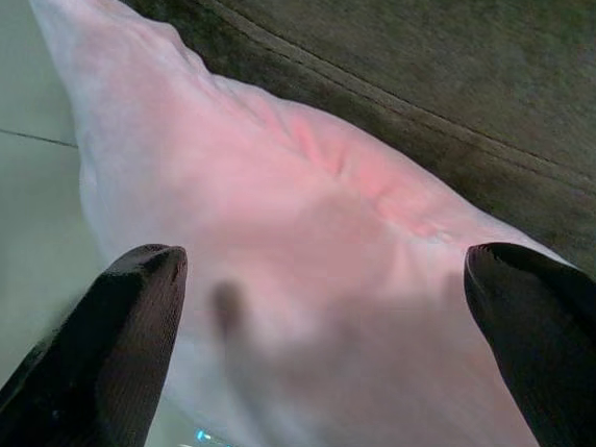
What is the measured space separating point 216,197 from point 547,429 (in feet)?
0.385

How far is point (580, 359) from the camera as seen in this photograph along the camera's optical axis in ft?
0.222

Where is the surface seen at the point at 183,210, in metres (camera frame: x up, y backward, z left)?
(0.004, -0.155, 0.042)

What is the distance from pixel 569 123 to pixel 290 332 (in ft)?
0.406

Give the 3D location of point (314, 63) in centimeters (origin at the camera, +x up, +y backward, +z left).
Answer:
(6.5, -17.3, -0.6)

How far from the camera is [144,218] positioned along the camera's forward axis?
0.525 ft

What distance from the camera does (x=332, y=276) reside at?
14.8 centimetres

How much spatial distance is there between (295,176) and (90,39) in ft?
0.315

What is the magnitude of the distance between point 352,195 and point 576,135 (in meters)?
0.084

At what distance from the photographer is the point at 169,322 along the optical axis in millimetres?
97

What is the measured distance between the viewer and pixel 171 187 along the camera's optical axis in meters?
0.157

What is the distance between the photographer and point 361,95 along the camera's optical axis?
0.176m

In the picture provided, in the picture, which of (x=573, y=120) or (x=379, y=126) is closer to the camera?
(x=573, y=120)

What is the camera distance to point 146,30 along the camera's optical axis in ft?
0.553

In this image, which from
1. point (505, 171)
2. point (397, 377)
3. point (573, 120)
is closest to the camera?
point (397, 377)

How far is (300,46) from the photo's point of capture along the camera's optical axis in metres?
0.170

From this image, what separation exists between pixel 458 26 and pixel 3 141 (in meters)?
0.567

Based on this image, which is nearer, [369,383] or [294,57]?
[369,383]

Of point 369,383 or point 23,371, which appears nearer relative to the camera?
point 23,371

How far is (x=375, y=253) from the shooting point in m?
0.151

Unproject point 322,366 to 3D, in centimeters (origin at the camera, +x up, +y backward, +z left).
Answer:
(-4.6, -13.7, -0.8)

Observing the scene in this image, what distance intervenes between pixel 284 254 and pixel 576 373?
9.5cm

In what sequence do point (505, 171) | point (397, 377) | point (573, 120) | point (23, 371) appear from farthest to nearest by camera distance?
point (505, 171) → point (573, 120) → point (397, 377) → point (23, 371)
